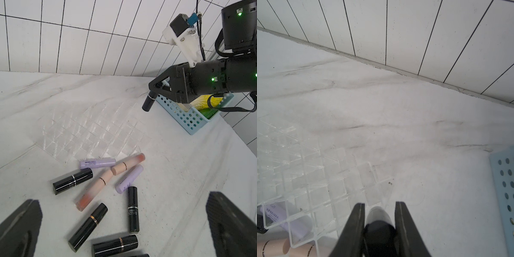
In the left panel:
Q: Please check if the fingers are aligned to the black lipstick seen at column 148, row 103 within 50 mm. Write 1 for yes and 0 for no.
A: 0
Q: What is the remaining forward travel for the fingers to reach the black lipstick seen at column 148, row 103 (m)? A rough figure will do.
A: The black lipstick seen at column 148, row 103: 0.26 m.
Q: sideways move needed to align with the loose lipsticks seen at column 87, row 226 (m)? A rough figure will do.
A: Around 0.04 m left.
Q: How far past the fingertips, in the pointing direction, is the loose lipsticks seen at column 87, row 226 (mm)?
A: Around 115 mm to go.
